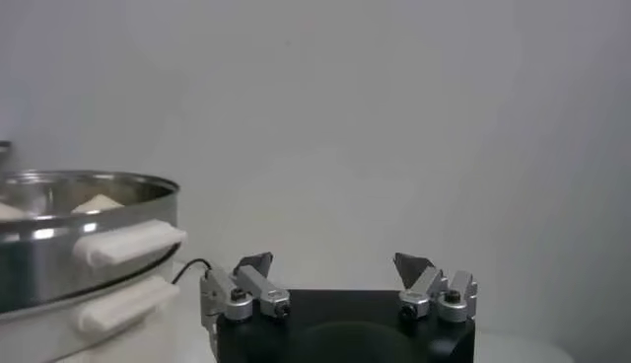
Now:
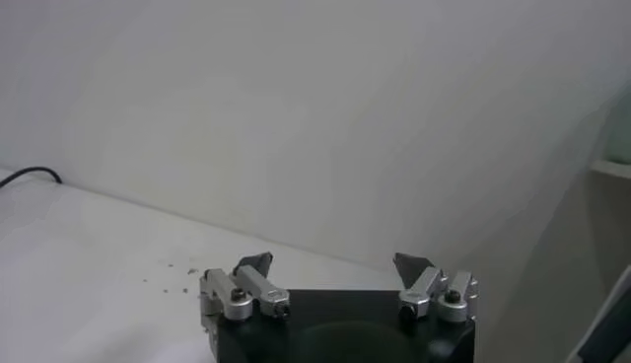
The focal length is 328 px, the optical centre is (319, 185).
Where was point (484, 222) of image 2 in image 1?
out of view
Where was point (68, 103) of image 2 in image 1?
[213, 203]
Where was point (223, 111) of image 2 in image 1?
[338, 193]
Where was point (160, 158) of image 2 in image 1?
[287, 240]
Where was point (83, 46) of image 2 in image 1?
[221, 157]
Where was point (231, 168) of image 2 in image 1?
[351, 243]
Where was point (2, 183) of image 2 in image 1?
[177, 278]
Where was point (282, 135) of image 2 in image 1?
[396, 207]
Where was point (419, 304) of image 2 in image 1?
on the gripper
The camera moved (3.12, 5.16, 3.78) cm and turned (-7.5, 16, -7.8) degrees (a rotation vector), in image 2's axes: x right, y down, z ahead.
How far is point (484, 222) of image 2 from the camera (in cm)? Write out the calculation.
In image 1: out of view, so can't triangulate
Estimated depth ≈ 54.0 cm
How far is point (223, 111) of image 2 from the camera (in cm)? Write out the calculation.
In image 1: (338, 193)
Lens distortion: small
Without the rotation = (338, 193) rotated by (7.5, -16, 7.8) degrees = (247, 146)
Parallax in y = 146 − 111 = 35 px
Pixels from centre = 146 − 185 = -39 px
Depth = (focal length × move down − pixels from centre × move ahead) ÷ parallax = (328 × 5.16 − (-39) × 3.78) ÷ 35 = (1692.48 − (-147.42)) ÷ 35 = 1839.9 ÷ 35 = 52.6 cm
